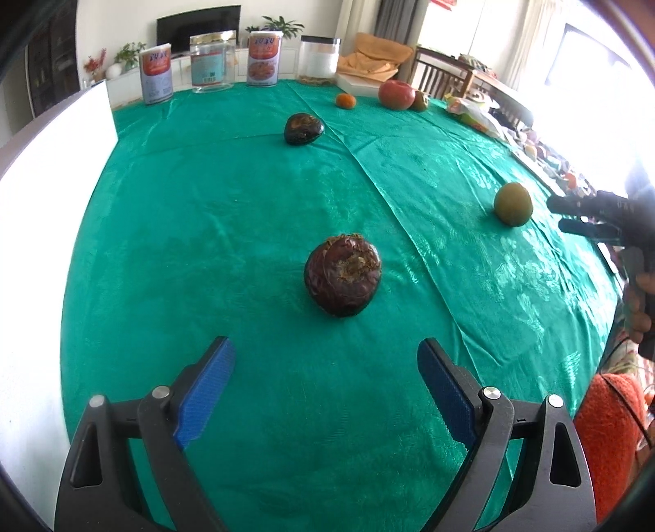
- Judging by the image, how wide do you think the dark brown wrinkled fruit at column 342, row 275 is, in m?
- 0.043 meters.
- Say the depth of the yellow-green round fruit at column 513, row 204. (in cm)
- 20.4 centimeters.
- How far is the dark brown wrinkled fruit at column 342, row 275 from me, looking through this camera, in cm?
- 12.7 centimeters.
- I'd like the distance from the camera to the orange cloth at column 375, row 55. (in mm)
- 1609 millimeters.
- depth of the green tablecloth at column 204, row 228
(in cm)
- 15.9 centimeters.
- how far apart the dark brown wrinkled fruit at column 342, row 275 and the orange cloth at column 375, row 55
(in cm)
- 246.4 centimeters.
